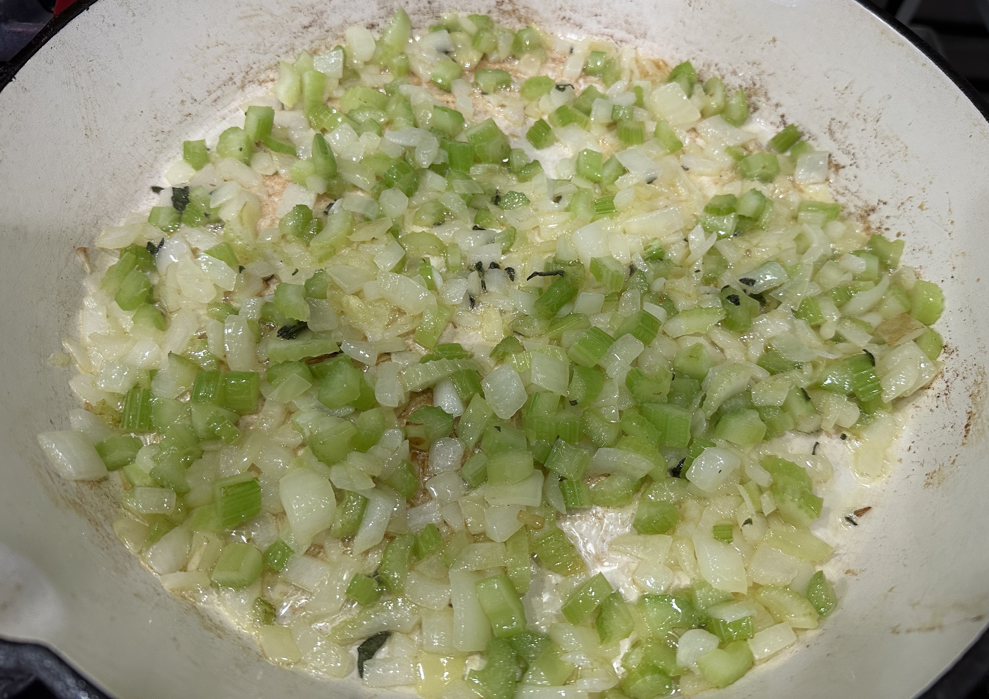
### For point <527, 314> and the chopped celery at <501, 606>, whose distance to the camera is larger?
Point <527, 314> is farther.

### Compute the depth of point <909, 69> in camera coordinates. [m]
I'd say 0.242 m.

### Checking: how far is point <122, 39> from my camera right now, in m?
0.250 m, roughly.

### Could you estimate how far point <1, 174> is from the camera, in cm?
Maybe 22.2 cm.

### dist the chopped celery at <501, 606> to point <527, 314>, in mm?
Just about 84 mm.

